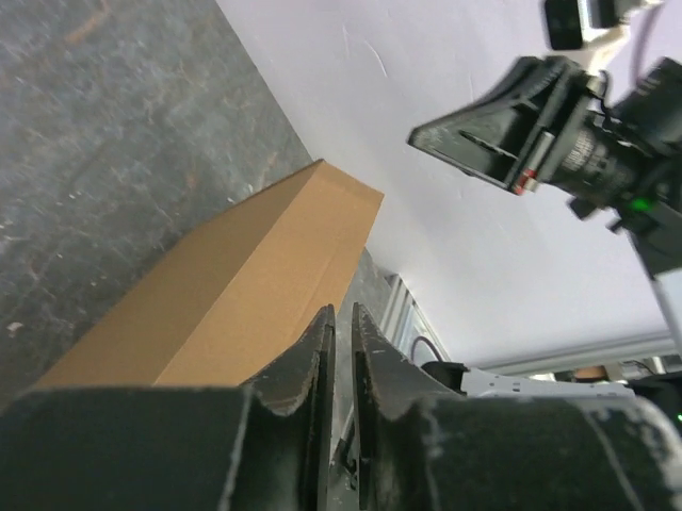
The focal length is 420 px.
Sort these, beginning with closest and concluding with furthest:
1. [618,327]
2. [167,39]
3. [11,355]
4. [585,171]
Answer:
1. [11,355]
2. [585,171]
3. [167,39]
4. [618,327]

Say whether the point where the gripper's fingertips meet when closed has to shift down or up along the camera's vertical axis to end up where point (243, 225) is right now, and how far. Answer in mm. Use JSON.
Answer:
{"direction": "up", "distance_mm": 43}

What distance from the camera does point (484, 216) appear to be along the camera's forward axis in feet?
2.415

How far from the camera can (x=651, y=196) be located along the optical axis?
1.120ft

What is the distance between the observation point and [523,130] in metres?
0.307

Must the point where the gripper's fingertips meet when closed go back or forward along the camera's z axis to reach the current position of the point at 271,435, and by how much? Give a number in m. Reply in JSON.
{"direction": "back", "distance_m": 0.111}

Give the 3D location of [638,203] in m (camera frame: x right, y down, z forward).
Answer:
(0.245, -0.044, 0.348)

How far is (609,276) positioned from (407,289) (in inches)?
14.47

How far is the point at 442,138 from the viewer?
0.993ft

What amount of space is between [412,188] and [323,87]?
0.747ft

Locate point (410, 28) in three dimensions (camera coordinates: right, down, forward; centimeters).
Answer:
(9.3, -33.5, 60.8)

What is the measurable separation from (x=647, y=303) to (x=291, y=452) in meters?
0.894

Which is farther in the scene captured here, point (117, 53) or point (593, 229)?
point (593, 229)

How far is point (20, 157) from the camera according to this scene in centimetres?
32.9

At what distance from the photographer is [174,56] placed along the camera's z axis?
0.507 m

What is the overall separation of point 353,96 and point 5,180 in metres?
0.496

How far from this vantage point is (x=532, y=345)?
86.7 cm

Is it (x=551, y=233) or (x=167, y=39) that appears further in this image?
(x=551, y=233)

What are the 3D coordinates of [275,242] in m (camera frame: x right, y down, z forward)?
(-0.045, -0.009, 0.259)

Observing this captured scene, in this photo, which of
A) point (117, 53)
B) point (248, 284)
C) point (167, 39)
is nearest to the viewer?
point (248, 284)

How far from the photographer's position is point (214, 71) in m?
0.564

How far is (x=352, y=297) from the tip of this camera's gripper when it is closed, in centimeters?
53.5

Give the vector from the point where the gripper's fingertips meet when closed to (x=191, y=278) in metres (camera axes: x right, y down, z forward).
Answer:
(-0.103, -0.005, 0.131)

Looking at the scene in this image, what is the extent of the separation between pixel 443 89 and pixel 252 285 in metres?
0.532

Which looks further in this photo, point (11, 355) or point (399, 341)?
point (399, 341)

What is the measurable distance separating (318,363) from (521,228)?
2.342 feet

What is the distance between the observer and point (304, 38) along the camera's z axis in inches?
25.64
